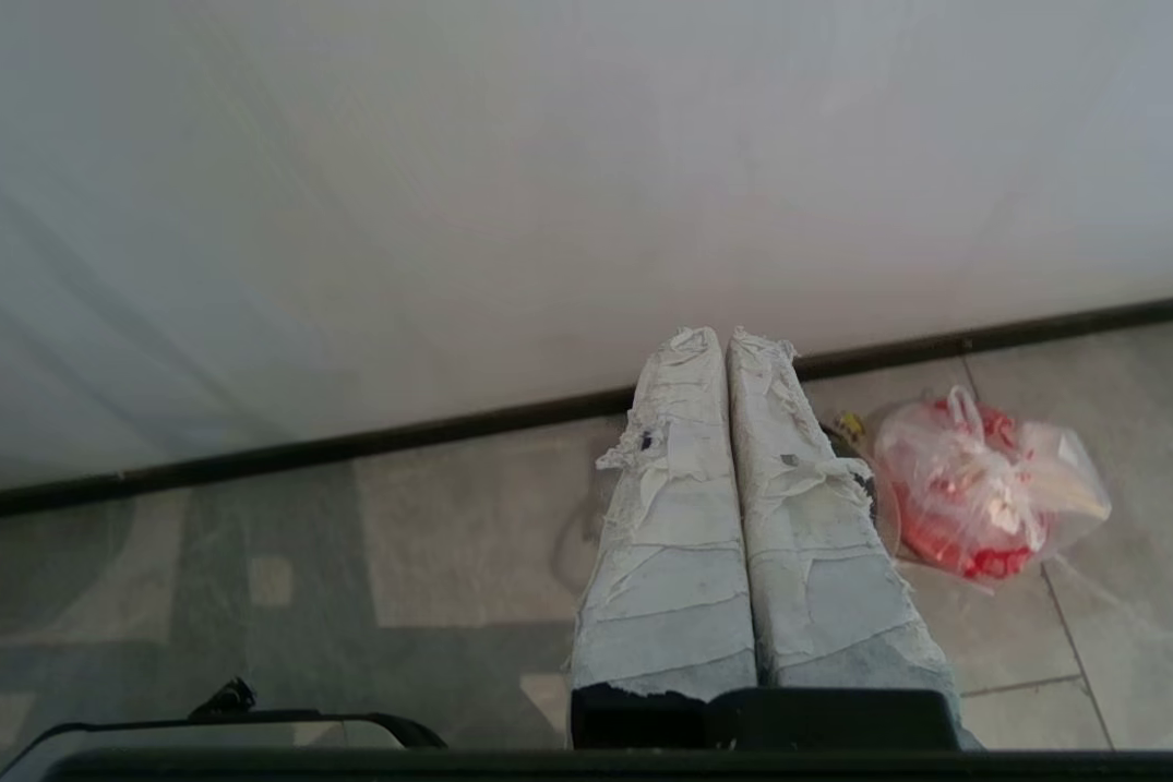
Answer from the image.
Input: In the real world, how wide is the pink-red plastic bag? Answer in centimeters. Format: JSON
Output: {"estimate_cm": 19.1}
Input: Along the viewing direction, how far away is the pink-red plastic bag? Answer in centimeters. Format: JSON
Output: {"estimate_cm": 66.9}
